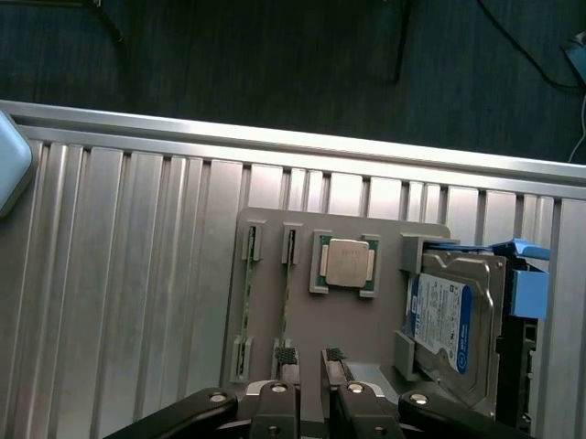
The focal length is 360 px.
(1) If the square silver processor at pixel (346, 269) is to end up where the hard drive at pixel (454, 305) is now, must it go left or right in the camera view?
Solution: right
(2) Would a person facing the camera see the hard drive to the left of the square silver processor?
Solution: yes
